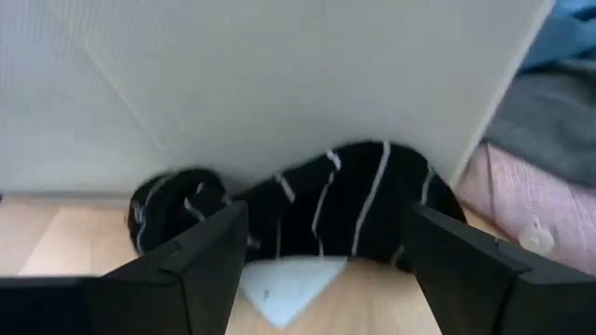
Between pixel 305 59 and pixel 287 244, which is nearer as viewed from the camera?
pixel 305 59

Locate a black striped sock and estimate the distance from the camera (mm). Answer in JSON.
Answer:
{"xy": [317, 209], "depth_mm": 133}

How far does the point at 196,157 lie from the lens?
13.9 centimetres

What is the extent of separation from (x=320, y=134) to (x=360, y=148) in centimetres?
1.8

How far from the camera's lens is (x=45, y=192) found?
0.591 ft

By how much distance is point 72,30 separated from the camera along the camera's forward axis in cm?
9.3

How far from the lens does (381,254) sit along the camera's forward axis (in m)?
0.14

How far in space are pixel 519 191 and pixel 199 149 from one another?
0.15m

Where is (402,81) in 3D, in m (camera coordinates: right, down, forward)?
(0.035, -0.028, 0.098)

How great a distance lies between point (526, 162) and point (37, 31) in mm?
206

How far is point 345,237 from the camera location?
0.14 meters

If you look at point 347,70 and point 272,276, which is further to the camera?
point 272,276

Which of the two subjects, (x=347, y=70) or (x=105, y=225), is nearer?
(x=347, y=70)

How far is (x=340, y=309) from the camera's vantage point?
0.13m

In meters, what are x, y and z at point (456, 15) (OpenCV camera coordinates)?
(0.044, -0.041, 0.080)

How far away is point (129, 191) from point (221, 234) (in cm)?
11.6

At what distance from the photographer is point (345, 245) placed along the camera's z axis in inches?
5.42

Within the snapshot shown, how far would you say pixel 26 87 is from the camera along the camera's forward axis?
0.372 ft
